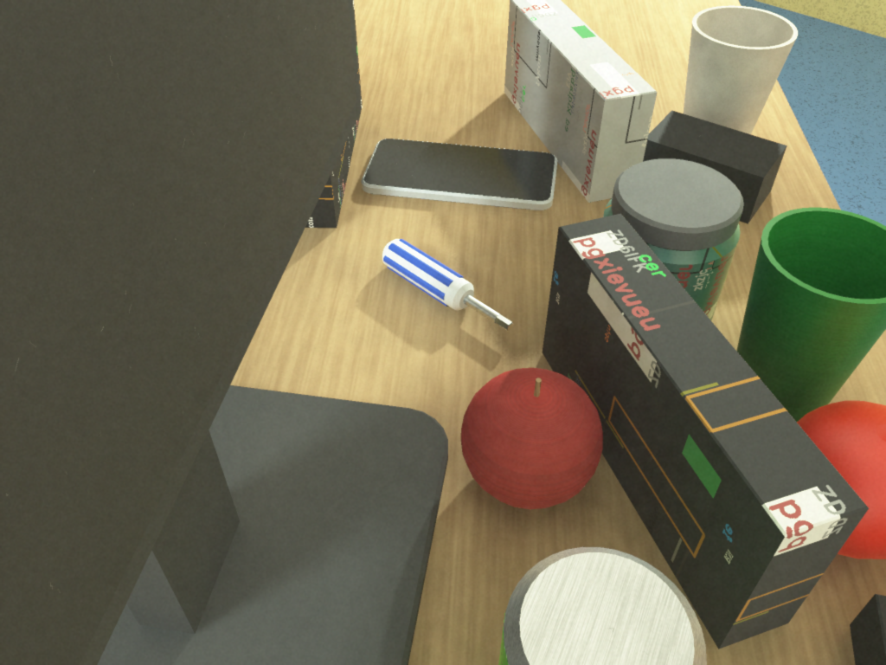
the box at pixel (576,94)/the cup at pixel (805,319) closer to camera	the cup
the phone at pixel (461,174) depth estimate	23 in
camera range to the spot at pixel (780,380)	15 in
